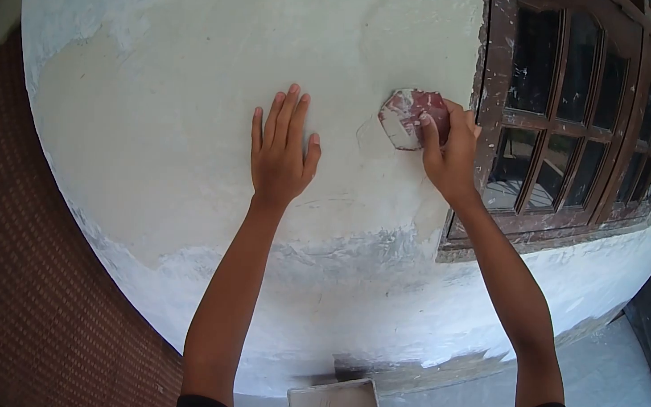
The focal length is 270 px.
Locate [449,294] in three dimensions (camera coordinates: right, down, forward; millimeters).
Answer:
(312, 234, 618)

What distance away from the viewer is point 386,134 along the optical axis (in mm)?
383

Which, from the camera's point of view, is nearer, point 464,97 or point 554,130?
point 464,97

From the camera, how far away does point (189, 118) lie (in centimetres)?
37.3

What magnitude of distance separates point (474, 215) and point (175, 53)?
0.473 m

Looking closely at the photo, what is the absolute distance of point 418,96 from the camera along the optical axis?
0.324m

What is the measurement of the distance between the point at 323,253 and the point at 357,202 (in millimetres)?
134

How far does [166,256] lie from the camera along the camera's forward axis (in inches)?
22.00

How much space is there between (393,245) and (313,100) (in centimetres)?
30.7

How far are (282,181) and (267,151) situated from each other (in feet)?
0.156

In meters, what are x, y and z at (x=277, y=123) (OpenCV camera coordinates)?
(-0.064, -0.105, 0.351)

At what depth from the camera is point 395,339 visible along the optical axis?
771mm

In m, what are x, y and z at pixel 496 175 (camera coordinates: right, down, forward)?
(2.468, -0.402, 3.397)

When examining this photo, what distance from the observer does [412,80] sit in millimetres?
335

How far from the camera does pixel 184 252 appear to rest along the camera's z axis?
54.3 cm

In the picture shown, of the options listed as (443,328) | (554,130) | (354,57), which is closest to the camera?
(354,57)

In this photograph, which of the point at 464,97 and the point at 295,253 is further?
the point at 295,253

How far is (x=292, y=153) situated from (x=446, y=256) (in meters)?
0.404

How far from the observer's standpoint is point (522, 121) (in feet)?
1.266

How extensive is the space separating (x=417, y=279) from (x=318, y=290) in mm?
223

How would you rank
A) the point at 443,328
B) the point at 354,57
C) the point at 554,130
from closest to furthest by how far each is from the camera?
the point at 354,57 < the point at 554,130 < the point at 443,328

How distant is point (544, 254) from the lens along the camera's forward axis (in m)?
0.536
